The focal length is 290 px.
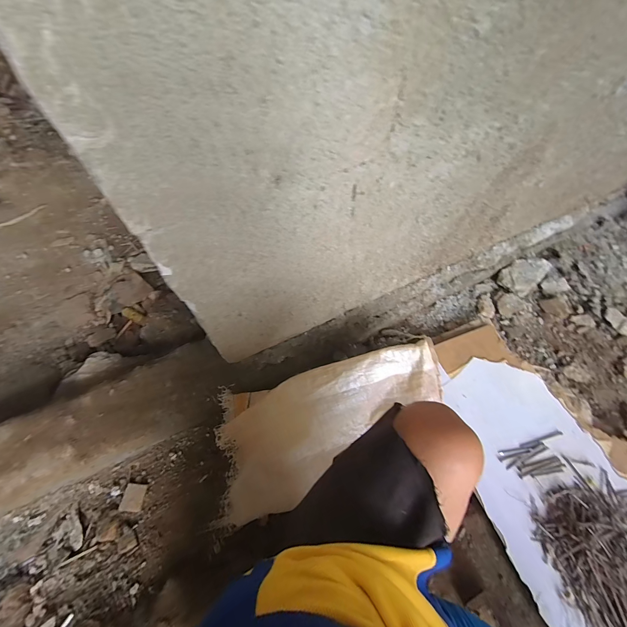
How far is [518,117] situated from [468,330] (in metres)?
0.471

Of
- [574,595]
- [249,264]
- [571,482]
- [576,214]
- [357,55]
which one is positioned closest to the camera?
[357,55]

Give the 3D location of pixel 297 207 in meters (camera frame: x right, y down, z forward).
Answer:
(-0.023, -0.150, 0.417)

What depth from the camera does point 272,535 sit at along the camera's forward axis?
0.618 metres

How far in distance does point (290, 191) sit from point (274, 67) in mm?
134

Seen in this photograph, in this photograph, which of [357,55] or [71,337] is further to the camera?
[71,337]

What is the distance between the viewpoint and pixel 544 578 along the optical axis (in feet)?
1.736

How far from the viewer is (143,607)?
0.551 m

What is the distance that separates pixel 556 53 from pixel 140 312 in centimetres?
117.3

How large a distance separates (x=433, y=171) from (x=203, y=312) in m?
0.450

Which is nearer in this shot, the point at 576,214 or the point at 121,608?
the point at 121,608

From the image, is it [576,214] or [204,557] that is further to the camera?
[576,214]

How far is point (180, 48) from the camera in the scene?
240 millimetres

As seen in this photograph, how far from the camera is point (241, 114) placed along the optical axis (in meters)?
0.296

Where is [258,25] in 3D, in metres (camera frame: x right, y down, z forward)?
(-0.046, -0.244, 0.249)

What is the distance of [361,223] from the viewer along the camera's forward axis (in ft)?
1.664

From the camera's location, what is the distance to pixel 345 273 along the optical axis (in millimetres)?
603

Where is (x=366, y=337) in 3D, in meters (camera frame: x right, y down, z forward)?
(0.146, 0.067, 0.810)

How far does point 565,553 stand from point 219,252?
80.2 cm

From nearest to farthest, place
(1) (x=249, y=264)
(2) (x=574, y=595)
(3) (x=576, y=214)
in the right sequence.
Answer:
1. (1) (x=249, y=264)
2. (2) (x=574, y=595)
3. (3) (x=576, y=214)

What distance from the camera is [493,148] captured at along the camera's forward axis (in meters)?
0.513

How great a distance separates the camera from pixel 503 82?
41.1 cm

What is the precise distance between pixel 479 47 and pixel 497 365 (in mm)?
629
